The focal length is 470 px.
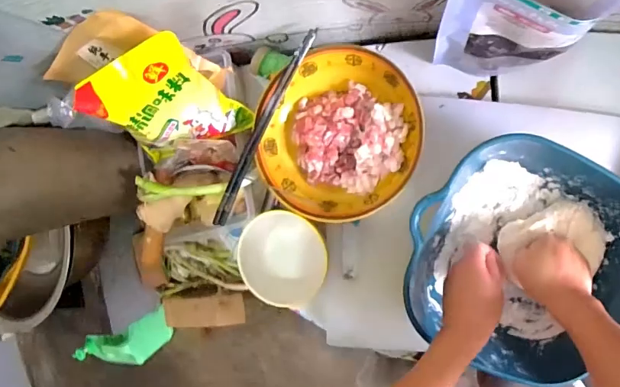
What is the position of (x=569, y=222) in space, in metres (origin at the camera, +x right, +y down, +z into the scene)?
(0.294, 0.032, 0.480)

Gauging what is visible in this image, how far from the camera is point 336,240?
58.4 cm

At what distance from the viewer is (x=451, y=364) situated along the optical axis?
384mm

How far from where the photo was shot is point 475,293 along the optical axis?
0.425 meters

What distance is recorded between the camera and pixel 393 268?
577mm

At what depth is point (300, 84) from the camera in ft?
1.745

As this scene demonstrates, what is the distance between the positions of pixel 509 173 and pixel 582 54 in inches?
7.43

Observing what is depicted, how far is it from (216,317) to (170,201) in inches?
25.58

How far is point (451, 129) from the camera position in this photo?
1.760ft

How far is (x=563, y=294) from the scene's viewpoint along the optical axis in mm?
409

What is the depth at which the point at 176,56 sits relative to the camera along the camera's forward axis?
1.329ft

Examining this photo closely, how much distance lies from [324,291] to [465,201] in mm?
210

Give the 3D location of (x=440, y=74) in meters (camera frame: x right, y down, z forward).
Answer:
(0.152, -0.146, 0.545)

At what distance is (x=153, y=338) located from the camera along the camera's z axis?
1.240m

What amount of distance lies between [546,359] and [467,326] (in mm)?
166

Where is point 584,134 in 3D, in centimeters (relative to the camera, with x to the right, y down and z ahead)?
(32.2, -7.7, 49.2)
